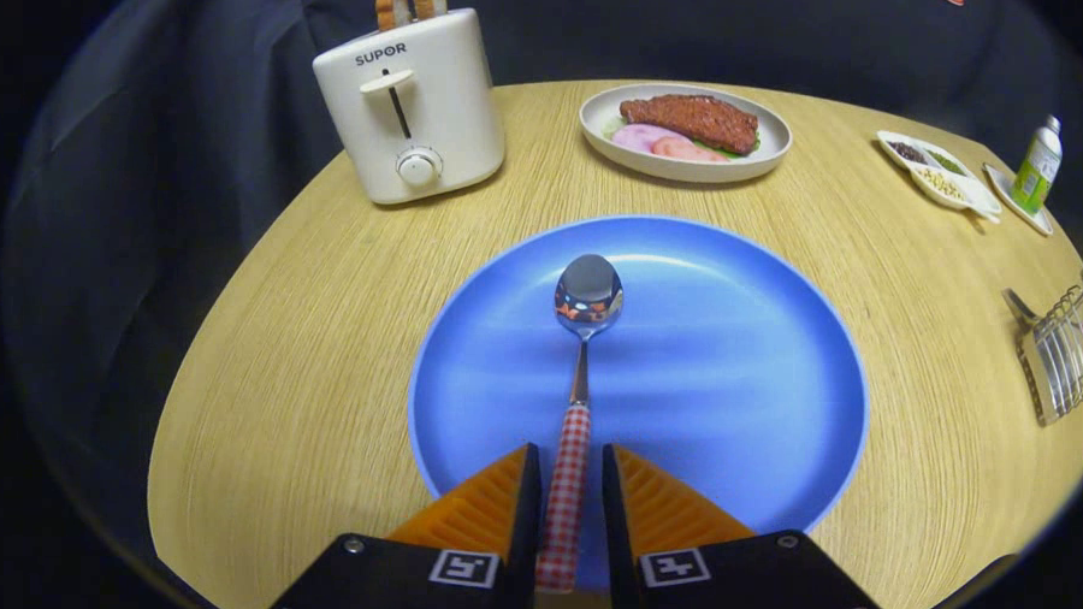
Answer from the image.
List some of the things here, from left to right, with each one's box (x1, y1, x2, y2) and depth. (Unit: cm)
white toaster: [313, 8, 504, 205], 22.6 cm
blue plate: [408, 215, 868, 591], 17.9 cm
spoon with checkered handle: [535, 254, 623, 593], 20.2 cm
small white plate: [579, 83, 792, 183], 31.4 cm
cooked steak: [620, 95, 758, 155], 31.9 cm

